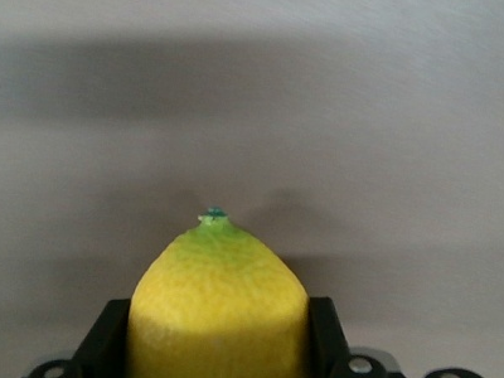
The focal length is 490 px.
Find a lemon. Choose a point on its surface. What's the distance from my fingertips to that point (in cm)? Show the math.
Where the fingertips would meet: at (220, 318), depth ~ 16.4 cm
Lemon: at (217, 333), depth ~ 12.6 cm
Forward = object depth - fingertip depth = 12.6 - 16.4 = -3.8 cm
Right of the fingertips ~ 0.2 cm
Down from the fingertips ~ -1.0 cm
Straight-line distance = sqrt(forward**2 + right**2 + down**2) = sqrt((-3.8)**2 + 0.2**2 + (-1.0)**2) = 3.9 cm
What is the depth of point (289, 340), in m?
0.131
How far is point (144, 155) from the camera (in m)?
0.173
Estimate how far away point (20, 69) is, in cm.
16.9
